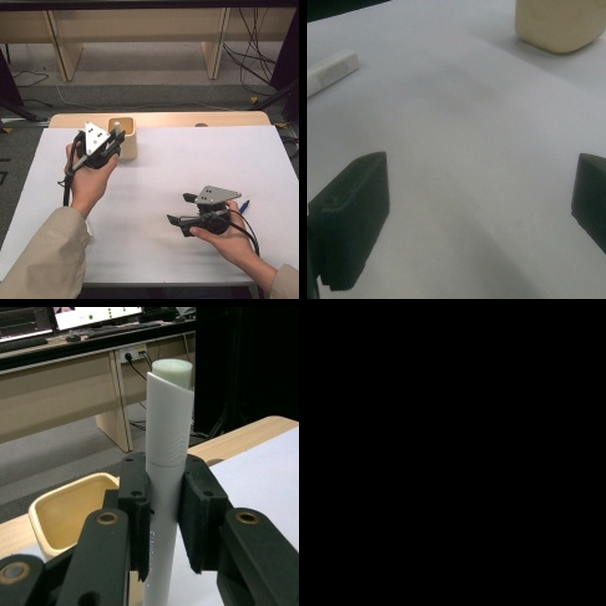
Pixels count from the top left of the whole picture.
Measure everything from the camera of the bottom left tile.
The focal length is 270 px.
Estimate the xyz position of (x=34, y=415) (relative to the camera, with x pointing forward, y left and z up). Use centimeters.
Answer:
(148.4, 64.6, 22.7)

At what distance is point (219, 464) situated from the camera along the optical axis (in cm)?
45.8

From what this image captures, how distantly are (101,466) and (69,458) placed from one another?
0.301 meters

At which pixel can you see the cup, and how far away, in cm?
(61, 515), 26.2 cm

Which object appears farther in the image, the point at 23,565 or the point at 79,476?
the point at 79,476

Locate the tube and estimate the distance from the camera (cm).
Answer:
(171, 424), 7.9 cm

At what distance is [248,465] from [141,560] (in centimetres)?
40.7

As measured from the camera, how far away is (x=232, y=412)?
1.449 metres

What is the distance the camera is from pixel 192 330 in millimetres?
1281

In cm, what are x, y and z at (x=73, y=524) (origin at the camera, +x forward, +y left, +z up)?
(27.2, 7.7, -6.9)

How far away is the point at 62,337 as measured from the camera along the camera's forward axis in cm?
160.8

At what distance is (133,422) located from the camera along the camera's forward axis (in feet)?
7.209

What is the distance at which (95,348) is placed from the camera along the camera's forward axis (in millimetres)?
1048

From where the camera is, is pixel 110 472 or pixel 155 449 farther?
pixel 110 472

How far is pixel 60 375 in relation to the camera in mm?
1458

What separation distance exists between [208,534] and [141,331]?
3.963 feet

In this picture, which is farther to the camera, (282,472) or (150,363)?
(150,363)

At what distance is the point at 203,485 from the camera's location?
0.082m

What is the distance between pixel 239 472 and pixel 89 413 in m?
1.347
